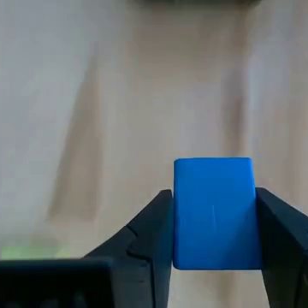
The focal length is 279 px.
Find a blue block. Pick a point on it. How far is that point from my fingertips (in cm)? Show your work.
Where the fingertips would meet: pixel (212, 201), depth ≈ 10.9 cm
Blue block: pixel (215, 212), depth ≈ 9.6 cm
Ahead = object depth - fingertip depth = 9.6 - 10.9 = -1.3 cm
Right of the fingertips ≈ 0.0 cm
Down from the fingertips ≈ 0.1 cm
Total distance = √(ahead² + right² + down²) = √((-1.3)² + 0.0² + 0.1²) = 1.3 cm
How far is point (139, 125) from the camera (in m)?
0.188
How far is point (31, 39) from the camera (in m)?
0.187
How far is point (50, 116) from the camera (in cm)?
18.5
